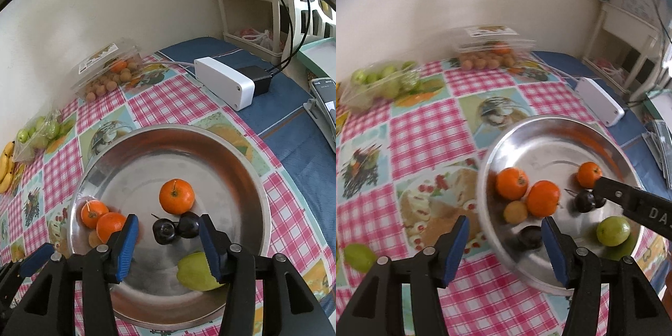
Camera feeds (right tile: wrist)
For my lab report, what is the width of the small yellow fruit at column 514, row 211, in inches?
1.0

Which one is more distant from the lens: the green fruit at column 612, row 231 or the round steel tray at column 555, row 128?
round steel tray

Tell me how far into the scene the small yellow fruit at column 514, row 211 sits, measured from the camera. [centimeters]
16.8

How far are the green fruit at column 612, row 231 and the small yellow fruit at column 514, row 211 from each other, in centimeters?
12.1

